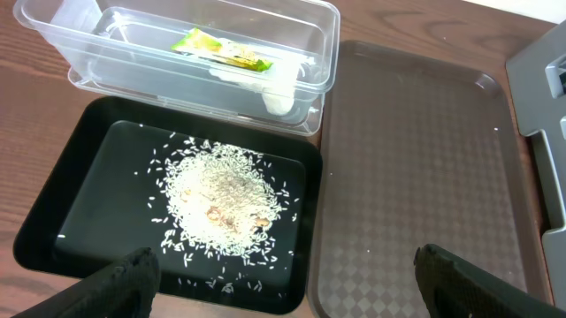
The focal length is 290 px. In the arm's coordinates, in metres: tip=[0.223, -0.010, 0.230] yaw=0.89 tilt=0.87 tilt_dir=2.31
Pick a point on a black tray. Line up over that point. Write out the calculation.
Black tray: pixel (91, 208)
Going straight down, the gripper lands at: (243, 274)
Offset right in the image ≈ -0.168 m
Offset up in the image ≈ 0.062 m
Image right, in the arm's axes = (cos(yaw), sin(yaw)) = (cos(0.89), sin(0.89)) = (0.629, 0.777)
Image up, in the arm's axes = (-sin(yaw), cos(yaw)) = (-0.777, 0.629)
Move = offset right × image right + offset up × image up = -0.168 × (0.629, 0.777) + 0.062 × (-0.777, 0.629) = (-0.154, -0.092) m
Target = tip + move = (0.223, -0.010) + (-0.154, -0.092) = (0.069, -0.102) m
Length of the move = √((-0.154)² + (-0.092)²) = 0.179 m
Lined up to begin with (within 0.02 m)? 0.179 ≥ 0.02, so no
